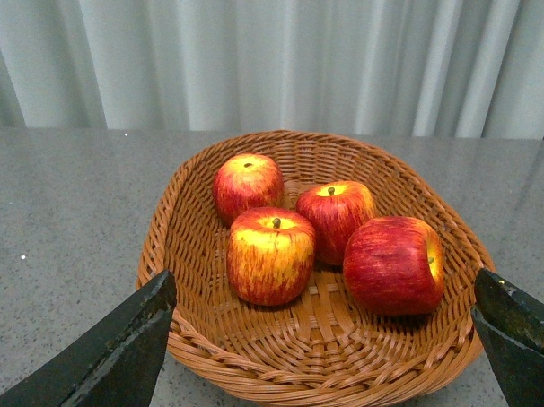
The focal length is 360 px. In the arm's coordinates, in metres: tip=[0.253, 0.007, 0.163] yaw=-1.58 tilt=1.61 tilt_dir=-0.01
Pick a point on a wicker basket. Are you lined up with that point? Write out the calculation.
Wicker basket: at (184, 203)
Spot straight below the gripper: below the picture
Error right in the picture ≈ -0.099 m
Error up in the picture ≈ 0.210 m
Picture right, in the arm's axes = (cos(yaw), sin(yaw)) = (cos(-1.58), sin(-1.58)) = (-0.009, -1.000)
Picture up, in the arm's axes = (-sin(yaw), cos(yaw)) = (1.000, -0.009)
Move = error right × picture right + error up × picture up = -0.099 × (-0.009, -1.000) + 0.210 × (1.000, -0.009) = (0.211, 0.097) m
Goal = tip + move = (0.253, 0.007) + (0.211, 0.097) = (0.464, 0.104) m
Distance to move = √(0.211² + 0.097²) = 0.232 m
Lined up (within 0.02 m)? 0.232 ≥ 0.02, so no
